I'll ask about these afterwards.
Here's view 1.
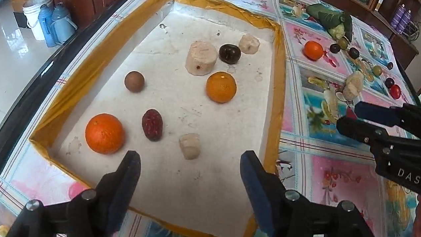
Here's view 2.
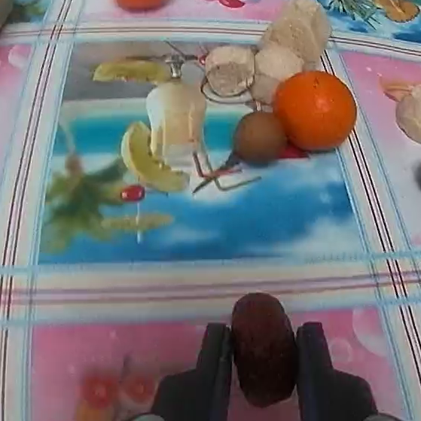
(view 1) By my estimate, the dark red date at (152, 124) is 18 cm from the camera.
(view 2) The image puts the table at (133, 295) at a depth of 15 cm.
